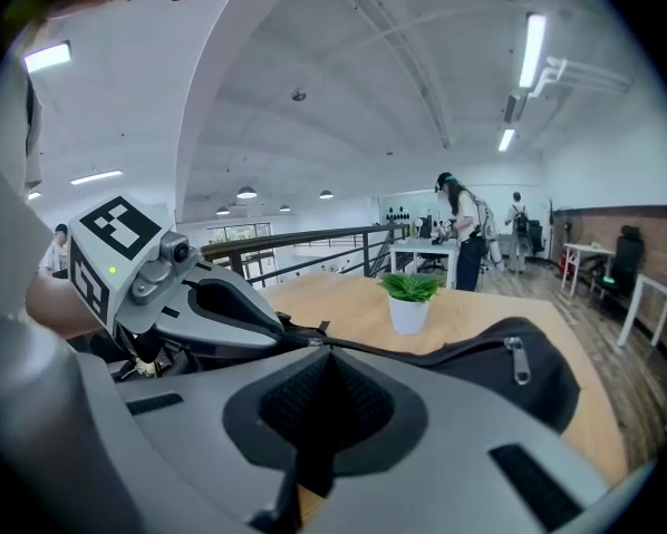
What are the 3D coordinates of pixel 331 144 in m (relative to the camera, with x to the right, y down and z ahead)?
(-0.036, -3.505, 4.188)

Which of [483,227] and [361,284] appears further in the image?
[483,227]

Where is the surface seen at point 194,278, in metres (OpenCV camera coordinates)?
(-0.130, 0.011, 0.131)

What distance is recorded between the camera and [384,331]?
0.410 meters

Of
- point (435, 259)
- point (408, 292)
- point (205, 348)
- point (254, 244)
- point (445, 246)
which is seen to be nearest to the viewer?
point (205, 348)

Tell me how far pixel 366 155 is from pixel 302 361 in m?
6.405

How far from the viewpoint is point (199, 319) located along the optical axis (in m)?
0.108

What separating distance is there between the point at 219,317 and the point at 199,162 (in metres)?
5.532

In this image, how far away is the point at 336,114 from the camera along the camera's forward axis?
2.968 meters

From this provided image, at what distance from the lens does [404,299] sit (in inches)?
14.60

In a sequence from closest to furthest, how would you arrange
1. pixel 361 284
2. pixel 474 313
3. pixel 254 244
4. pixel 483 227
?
pixel 474 313
pixel 361 284
pixel 254 244
pixel 483 227

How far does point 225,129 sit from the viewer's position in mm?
2663

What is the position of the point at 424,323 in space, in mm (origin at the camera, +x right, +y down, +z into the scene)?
(248, 155, 416)

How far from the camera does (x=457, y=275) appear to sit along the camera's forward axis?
1706 mm

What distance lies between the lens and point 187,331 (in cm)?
9.6

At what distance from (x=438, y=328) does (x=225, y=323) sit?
464mm

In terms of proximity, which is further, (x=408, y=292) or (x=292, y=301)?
(x=292, y=301)

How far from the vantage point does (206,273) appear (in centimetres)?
14.5

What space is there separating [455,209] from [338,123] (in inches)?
138.37

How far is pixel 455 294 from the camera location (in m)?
0.550

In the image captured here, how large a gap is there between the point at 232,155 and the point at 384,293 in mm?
5174

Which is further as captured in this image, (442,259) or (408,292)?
(442,259)

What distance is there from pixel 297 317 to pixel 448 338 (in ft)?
1.427
